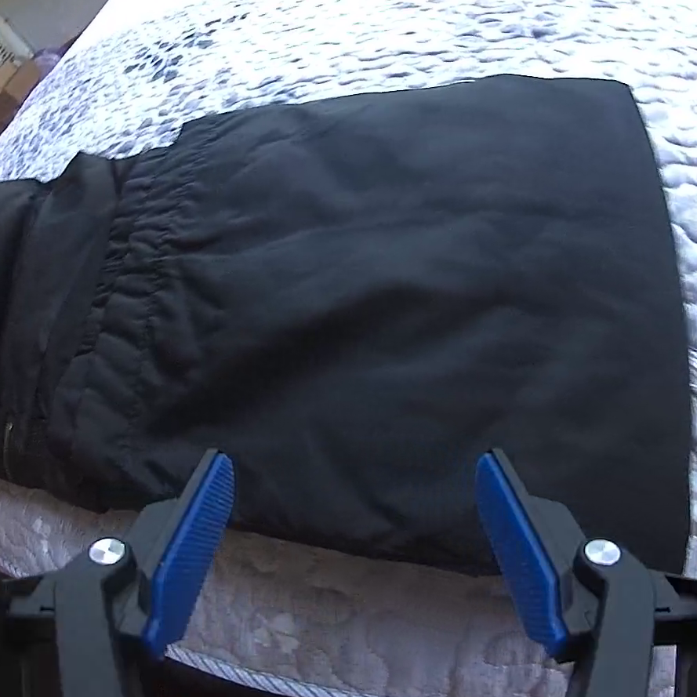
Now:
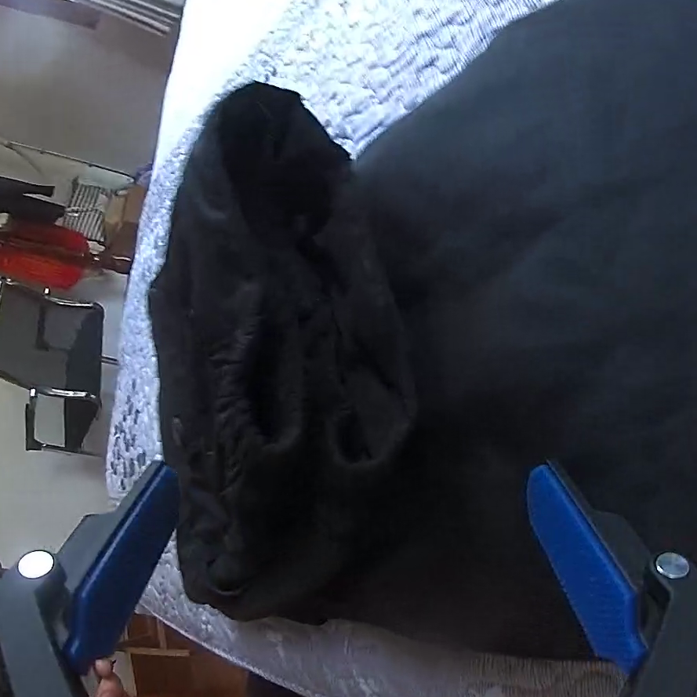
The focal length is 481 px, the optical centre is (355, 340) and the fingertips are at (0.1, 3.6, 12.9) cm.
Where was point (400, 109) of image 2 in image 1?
[355, 94]
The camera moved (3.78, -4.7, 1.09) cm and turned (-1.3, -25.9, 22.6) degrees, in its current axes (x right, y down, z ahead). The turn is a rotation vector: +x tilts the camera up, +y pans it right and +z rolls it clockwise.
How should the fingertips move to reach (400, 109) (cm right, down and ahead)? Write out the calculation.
Same point in image 1: (355, 94)
Lens distortion: too large to triangulate
Estimated depth ≈ 28.4 cm
Right of the camera ≈ 2.9 cm
Down from the camera ≈ -14.9 cm
Offset = (right, down, depth) - fingertips = (2.9, -14.9, 28.4) - (0.1, 3.6, 12.9) = (2.8, -18.5, 15.5) cm
Between the fingers? no
